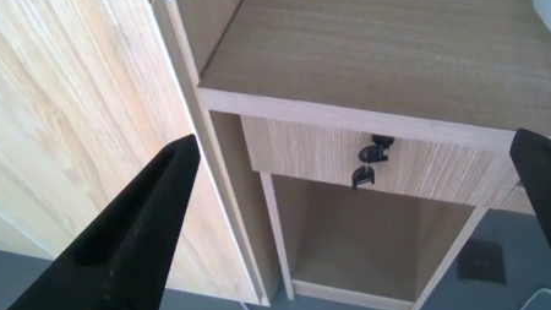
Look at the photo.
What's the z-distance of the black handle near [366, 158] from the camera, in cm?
35.3 centimetres

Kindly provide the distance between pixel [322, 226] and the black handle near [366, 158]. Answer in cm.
50.6 centimetres

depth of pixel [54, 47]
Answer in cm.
34.3 centimetres

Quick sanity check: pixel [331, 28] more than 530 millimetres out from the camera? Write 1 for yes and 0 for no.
0

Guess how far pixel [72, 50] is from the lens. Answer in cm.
34.0 centimetres

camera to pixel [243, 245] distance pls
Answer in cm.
60.1 centimetres

